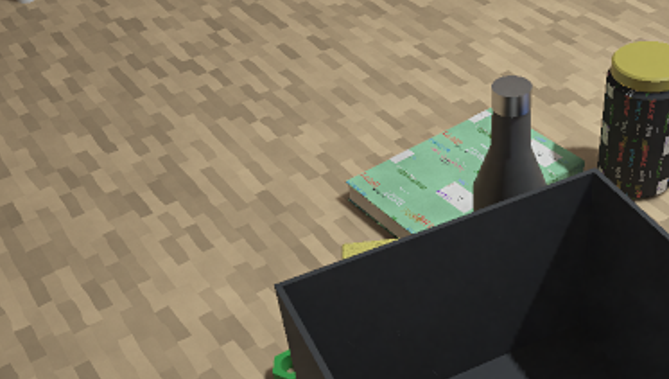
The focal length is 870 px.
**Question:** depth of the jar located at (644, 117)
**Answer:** 815 mm.

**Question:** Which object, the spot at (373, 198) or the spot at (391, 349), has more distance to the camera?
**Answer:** The spot at (373, 198).

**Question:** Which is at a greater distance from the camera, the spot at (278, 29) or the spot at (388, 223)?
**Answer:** The spot at (278, 29).

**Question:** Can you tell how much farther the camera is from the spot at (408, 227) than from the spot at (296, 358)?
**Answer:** 238 mm.

